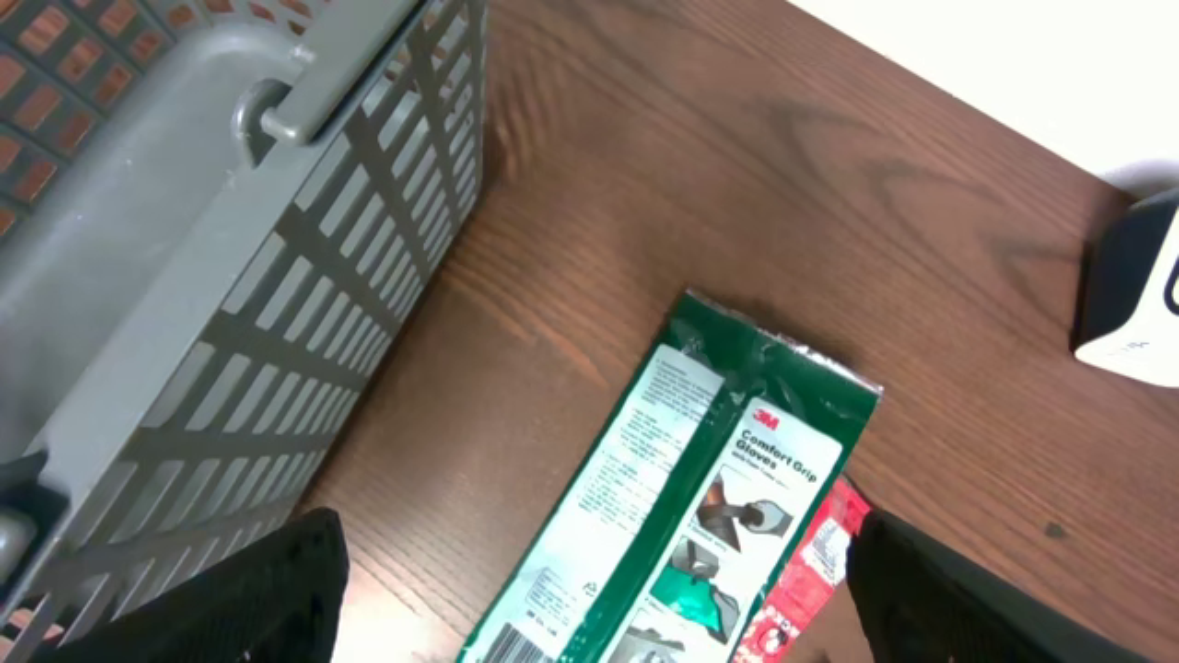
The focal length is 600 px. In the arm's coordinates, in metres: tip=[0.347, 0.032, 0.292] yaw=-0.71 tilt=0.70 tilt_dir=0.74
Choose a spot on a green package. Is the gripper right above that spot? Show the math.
Green package: pixel (645, 573)
Going straight down, the gripper lands at: (542, 495)
Gap right in the image ≈ 0.061 m
Gap up in the image ≈ -0.044 m
Image right, in the arm's axes = (cos(yaw), sin(yaw)) = (cos(-0.71), sin(-0.71)) = (0.758, -0.652)
Image up, in the arm's axes = (-sin(yaw), cos(yaw)) = (0.652, 0.758)
Move = gap right × image right + gap up × image up = 0.061 × (0.758, -0.652) + (-0.044) × (0.652, 0.758) = (0.018, -0.073) m
Target = tip + move = (0.347, 0.032) + (0.018, -0.073) = (0.365, -0.041) m
Distance to move = √(0.018² + (-0.073)²) = 0.075 m
Lined up (within 0.02 m)? 0.075 ≥ 0.02, so no
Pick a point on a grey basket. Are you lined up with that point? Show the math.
Grey basket: pixel (244, 137)
Going straight down, the gripper lands at: (542, 495)
Gap right in the image ≈ -0.090 m
Gap up in the image ≈ 0.100 m
Image right, in the arm's axes = (cos(yaw), sin(yaw)) = (cos(-0.71), sin(-0.71)) = (0.758, -0.652)
Image up, in the arm's axes = (-sin(yaw), cos(yaw)) = (0.652, 0.758)
Move = gap right × image right + gap up × image up = -0.090 × (0.758, -0.652) + 0.100 × (0.652, 0.758) = (-0.003, 0.134) m
Target = tip + move = (0.347, 0.032) + (-0.003, 0.134) = (0.344, 0.166) m
Distance to move = √((-0.003)² + 0.134²) = 0.134 m
Lined up (within 0.02 m)? 0.134 ≥ 0.02, so no
